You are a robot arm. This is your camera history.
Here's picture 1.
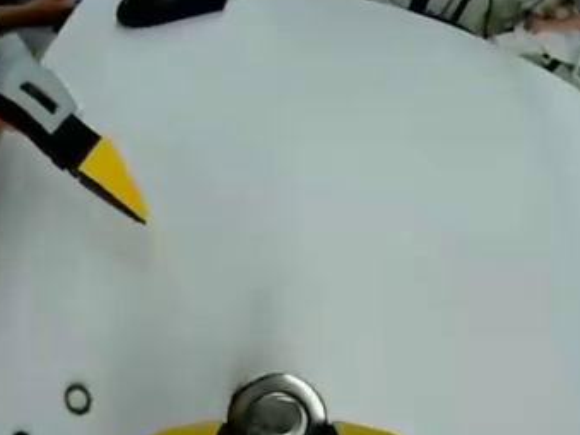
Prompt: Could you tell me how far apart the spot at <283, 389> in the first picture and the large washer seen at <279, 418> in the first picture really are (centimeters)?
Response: approximately 1.2 centimetres

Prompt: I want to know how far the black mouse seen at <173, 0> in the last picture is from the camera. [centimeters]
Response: approximately 29.6 centimetres

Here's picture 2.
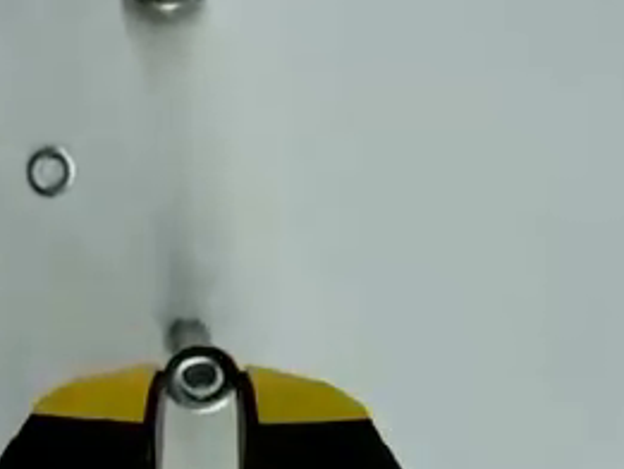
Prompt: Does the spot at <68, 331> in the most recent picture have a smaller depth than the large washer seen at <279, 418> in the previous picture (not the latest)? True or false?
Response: false

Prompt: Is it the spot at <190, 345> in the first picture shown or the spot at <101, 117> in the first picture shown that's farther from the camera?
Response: the spot at <101, 117> in the first picture shown

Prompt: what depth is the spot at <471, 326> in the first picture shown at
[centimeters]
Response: approximately 22.8 centimetres

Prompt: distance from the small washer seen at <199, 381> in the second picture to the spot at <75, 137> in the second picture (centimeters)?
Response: approximately 11.0 centimetres

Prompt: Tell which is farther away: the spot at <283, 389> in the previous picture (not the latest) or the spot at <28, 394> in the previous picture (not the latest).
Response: the spot at <28, 394> in the previous picture (not the latest)

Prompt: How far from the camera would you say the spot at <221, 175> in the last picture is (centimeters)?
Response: approximately 19.4 centimetres

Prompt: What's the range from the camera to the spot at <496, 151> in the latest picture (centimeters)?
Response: approximately 23.4 centimetres

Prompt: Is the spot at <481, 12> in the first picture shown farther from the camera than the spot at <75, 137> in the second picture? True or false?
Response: true

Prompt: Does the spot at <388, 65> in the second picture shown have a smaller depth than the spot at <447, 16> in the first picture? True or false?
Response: true

